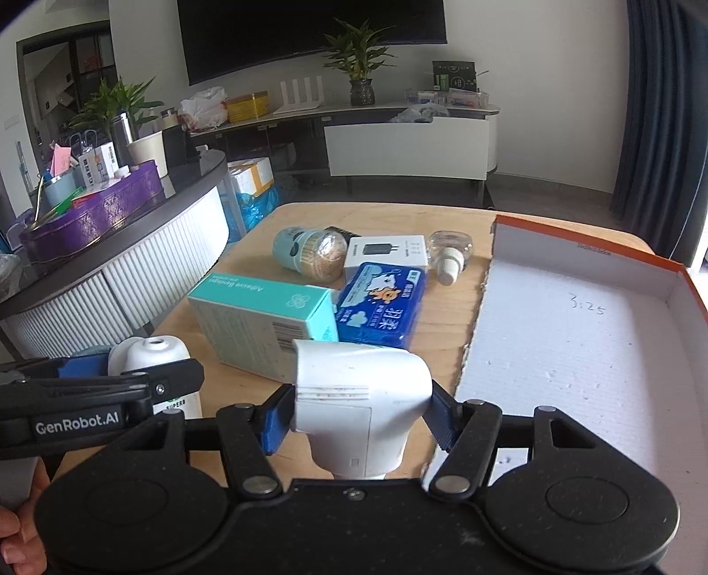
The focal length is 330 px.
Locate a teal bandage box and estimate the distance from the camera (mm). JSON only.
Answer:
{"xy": [260, 319], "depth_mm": 184}

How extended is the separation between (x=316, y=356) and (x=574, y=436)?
8.5 centimetres

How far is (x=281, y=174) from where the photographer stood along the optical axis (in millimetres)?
1388

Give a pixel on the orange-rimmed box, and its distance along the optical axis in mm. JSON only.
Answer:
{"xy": [575, 336], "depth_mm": 223}

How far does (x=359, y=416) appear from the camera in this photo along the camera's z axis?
4.14 inches

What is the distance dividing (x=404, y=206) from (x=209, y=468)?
39.8 centimetres

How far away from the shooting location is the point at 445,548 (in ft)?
0.13

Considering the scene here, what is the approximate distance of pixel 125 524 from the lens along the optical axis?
37mm

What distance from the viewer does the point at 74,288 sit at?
403mm

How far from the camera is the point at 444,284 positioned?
0.28 meters

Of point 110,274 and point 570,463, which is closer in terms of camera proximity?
point 570,463

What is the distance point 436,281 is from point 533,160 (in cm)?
146.8

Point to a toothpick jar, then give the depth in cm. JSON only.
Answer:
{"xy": [312, 254], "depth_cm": 29.6}

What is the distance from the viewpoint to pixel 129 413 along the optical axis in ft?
0.31

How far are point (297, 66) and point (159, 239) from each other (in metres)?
1.28

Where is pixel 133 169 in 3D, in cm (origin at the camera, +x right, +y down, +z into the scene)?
(-44.0, -27.9, 49.8)

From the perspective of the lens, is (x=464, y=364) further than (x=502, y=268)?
No

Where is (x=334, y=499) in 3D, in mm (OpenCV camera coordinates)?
(-4, 34, 53)

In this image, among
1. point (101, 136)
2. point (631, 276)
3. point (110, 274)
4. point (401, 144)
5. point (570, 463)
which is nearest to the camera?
point (570, 463)

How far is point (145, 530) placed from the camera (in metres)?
0.04
